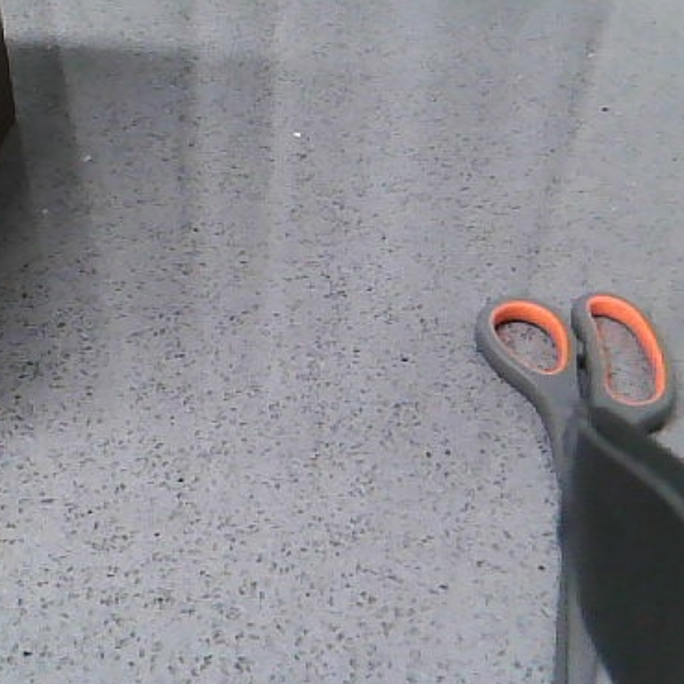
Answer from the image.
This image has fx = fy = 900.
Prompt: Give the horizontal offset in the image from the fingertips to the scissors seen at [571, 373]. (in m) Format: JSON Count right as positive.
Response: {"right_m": 0.120}

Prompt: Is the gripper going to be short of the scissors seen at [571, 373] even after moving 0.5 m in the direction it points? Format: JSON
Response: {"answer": false}

